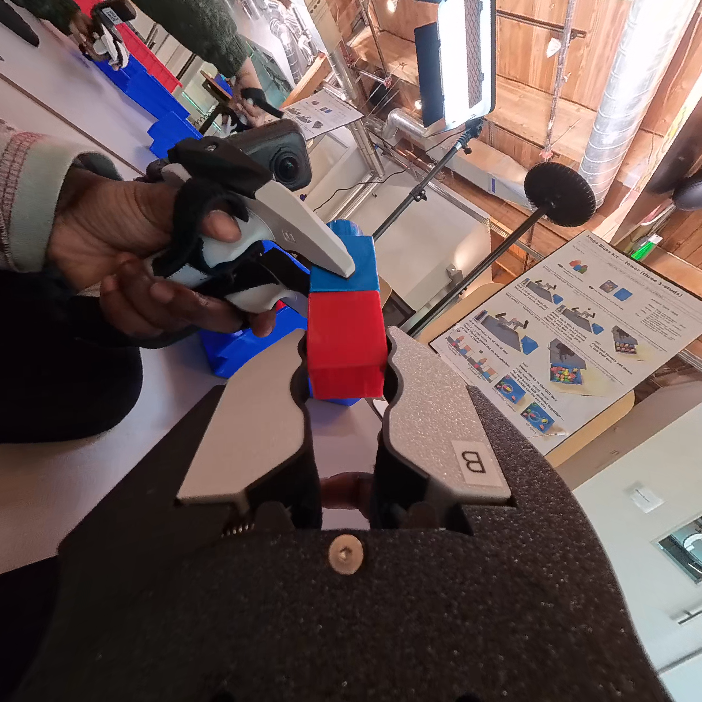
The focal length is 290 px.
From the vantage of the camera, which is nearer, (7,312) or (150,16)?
(7,312)

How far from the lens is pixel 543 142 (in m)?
2.960

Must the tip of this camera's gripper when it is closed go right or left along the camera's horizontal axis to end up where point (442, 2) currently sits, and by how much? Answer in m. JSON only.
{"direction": "right", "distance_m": 0.237}

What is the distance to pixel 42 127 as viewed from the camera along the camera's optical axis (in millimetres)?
365

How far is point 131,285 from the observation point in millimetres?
156

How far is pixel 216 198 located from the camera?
0.434 feet

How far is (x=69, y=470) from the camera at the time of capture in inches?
5.52

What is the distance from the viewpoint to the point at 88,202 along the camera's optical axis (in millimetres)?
151

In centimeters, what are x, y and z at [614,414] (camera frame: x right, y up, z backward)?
(44.8, -10.8, -50.0)

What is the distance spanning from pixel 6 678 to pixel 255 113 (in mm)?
949

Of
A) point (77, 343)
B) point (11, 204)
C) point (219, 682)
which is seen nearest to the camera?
point (219, 682)

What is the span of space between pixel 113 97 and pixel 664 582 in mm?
5753

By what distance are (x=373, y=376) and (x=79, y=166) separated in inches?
7.93

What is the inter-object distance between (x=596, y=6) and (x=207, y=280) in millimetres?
3739

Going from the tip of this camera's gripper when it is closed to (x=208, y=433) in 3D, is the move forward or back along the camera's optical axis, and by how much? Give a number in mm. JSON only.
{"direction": "back", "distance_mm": 68}

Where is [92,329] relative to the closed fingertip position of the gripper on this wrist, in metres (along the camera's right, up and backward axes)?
(-0.148, 0.004, -0.027)

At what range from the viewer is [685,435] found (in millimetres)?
3398

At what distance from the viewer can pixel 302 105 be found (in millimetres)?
1175

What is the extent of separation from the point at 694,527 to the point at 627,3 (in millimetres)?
4861

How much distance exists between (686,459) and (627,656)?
5.162 m

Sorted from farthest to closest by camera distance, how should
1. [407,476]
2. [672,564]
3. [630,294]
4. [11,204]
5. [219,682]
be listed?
1. [672,564]
2. [630,294]
3. [11,204]
4. [407,476]
5. [219,682]

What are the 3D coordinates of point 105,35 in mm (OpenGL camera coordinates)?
(-638, 819, -765)

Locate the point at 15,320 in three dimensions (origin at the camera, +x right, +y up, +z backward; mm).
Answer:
(-175, 16, -153)

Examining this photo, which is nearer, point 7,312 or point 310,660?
point 310,660

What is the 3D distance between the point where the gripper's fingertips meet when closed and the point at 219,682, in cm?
11.9

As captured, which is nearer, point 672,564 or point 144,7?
point 144,7

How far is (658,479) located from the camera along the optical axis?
3420 mm
